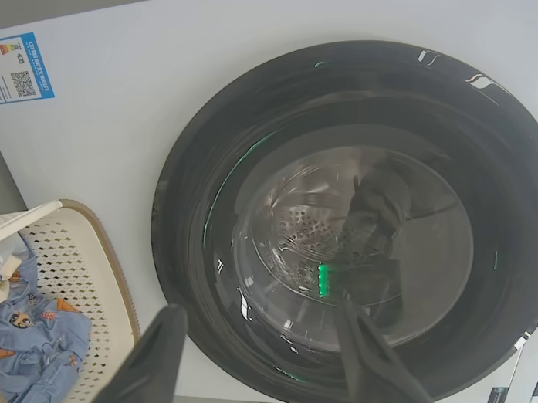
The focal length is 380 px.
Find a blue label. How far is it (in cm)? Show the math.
Pixel: (5, 62)
Endpoints: (0, 39), (13, 102)
Size in the image = √((13 - 0)² + (102 - 39)²) = 64 px
True size ≈ 6.8 cm
Depth = focal length × true size / size in the image = 380 × 6.8 / 64 = 40.4 cm
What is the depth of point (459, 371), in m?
0.48
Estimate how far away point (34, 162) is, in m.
0.48
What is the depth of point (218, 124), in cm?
38.9
